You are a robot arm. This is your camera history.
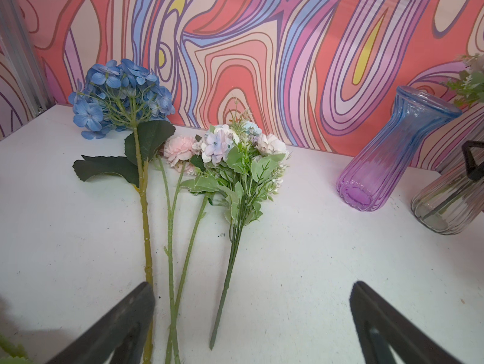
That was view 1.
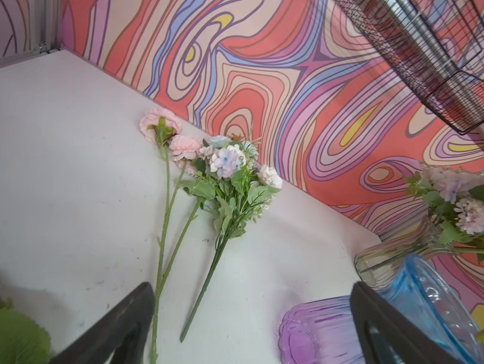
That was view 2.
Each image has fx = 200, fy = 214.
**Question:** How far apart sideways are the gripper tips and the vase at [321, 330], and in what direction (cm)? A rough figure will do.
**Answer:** Roughly 10 cm right.

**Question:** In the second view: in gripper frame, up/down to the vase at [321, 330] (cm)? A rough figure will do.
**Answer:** Approximately 21 cm down.

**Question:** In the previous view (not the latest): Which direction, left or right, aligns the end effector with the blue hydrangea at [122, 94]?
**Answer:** It's left for the blue hydrangea at [122, 94].

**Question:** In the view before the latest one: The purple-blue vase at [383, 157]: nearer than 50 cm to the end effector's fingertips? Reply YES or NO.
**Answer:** YES.

